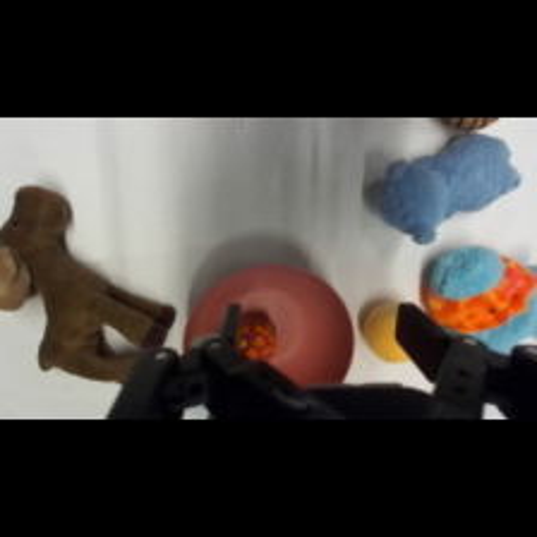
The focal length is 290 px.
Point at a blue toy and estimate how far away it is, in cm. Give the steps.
Location: (473, 171)
Opposite edges: (387, 219), (504, 143)
Apparent span = √((504 - 387)² + (219 - 143)²) = 140 px
Real span ≈ 14.4 cm
Distance from the camera = focal length × real span / apparent span = 290 × 14.4 / 140 = 29.8 cm
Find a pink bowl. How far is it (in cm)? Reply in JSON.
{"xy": [315, 324], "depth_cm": 34.3}
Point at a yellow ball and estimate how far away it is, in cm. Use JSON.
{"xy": [379, 329], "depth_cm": 32.5}
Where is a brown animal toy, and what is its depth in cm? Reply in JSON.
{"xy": [34, 257], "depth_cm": 27.2}
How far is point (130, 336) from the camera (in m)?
0.290
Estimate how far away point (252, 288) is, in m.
0.337
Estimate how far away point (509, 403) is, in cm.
10.5
